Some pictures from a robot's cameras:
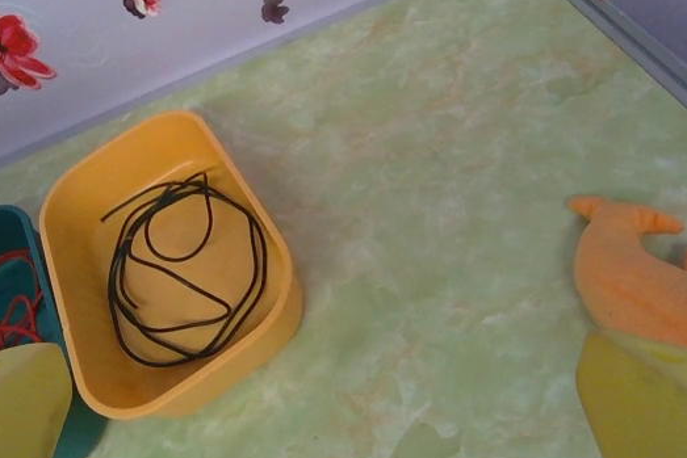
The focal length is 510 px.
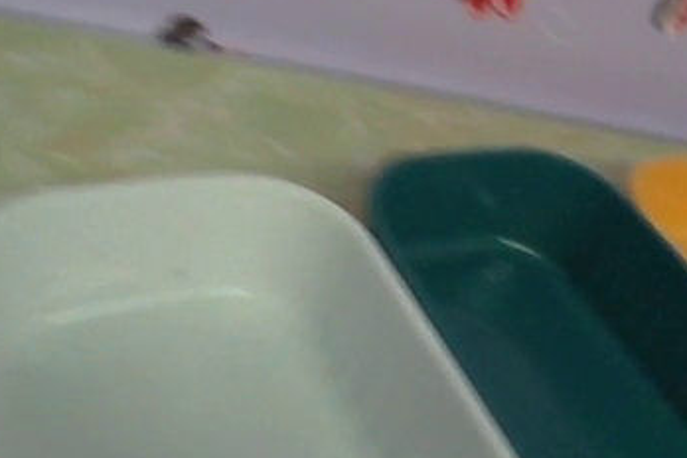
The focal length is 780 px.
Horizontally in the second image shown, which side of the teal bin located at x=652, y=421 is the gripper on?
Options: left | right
left
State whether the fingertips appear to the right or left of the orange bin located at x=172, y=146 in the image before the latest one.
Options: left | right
right
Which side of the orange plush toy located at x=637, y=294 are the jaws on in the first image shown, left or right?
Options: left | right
left
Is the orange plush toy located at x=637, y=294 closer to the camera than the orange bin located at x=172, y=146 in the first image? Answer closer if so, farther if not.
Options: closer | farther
closer
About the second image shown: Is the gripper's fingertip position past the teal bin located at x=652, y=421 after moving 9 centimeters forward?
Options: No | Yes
No
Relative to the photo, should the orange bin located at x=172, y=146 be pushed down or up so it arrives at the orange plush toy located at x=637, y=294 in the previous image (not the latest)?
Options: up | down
down
